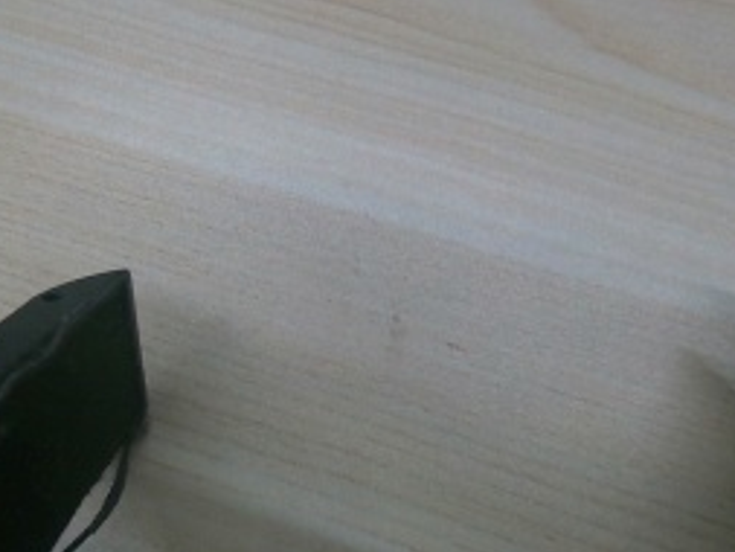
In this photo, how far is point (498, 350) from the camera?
11.6 cm

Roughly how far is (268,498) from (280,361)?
0.02 m

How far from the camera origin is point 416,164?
0.13 metres

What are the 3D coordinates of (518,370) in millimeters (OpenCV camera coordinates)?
(27, 17, 114)

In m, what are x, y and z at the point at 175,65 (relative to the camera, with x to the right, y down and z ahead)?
(-0.044, -0.049, 0.146)

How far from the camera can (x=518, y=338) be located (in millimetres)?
117

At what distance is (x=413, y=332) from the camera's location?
11.8cm

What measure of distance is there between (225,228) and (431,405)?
0.177 ft

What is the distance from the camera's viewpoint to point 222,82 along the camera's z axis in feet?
0.47

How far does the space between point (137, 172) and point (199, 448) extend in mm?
60

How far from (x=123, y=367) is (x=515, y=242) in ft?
0.25

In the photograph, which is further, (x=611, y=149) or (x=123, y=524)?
(x=611, y=149)

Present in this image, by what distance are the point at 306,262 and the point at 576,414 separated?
0.06 m

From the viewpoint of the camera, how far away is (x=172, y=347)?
118 mm

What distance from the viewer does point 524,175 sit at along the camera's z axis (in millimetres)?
131

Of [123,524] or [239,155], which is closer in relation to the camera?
[123,524]

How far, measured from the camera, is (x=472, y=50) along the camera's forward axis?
0.15 metres

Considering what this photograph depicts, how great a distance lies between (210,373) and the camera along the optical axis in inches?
4.58

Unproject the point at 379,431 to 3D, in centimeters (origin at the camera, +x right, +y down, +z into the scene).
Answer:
(0.2, 2.7, 11.1)

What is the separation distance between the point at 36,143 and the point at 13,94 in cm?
1.6
